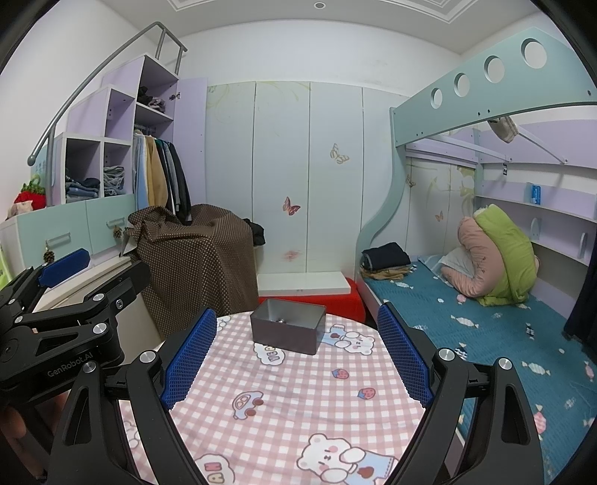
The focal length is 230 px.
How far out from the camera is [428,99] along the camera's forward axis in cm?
91.8

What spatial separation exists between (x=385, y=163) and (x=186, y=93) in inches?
63.51

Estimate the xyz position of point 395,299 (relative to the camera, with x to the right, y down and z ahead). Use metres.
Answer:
(0.578, 0.290, 1.206)

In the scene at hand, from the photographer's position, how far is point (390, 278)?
4.784ft

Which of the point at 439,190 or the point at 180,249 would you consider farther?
the point at 439,190

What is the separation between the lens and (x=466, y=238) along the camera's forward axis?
122.9 centimetres

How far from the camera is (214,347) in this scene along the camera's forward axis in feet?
1.489

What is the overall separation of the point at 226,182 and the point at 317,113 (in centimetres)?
84.2

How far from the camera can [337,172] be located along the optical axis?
5.227 ft

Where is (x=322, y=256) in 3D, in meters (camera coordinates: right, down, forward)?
(0.216, 0.058, 1.755)

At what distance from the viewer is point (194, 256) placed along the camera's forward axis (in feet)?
3.005

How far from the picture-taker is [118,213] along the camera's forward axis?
899mm

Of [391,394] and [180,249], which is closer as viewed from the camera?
[391,394]

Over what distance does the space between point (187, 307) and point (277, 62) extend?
179.5 centimetres

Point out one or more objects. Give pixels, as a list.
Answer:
- bed (485, 328)

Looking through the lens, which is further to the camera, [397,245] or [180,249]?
[397,245]

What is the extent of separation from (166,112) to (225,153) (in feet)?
1.998

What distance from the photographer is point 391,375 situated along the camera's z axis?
35.6 centimetres
